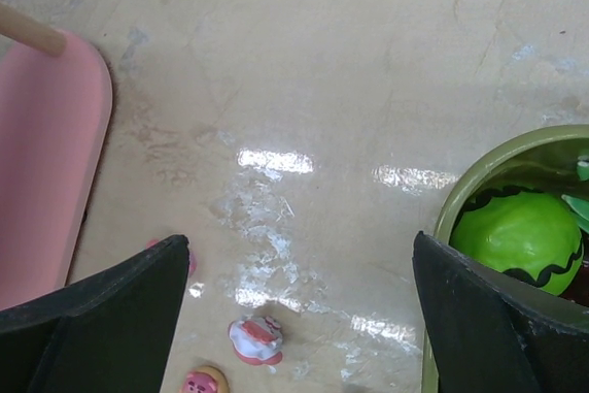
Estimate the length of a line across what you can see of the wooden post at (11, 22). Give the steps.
Actual span ~ 2.8 cm
Edges: (5, 36), (17, 12)
Span in the image = sqrt((17 - 5)**2 + (36 - 12)**2) = 27 px
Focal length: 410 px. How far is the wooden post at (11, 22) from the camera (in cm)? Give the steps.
Depth = focal length * actual span / span in the image = 410 * 2.8 / 27 = 42.5 cm
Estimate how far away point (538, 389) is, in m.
0.070
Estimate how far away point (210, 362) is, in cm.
44.1
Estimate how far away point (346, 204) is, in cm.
41.0
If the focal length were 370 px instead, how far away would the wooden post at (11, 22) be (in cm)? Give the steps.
Depth = focal length * actual span / span in the image = 370 * 2.8 / 27 = 38.4 cm
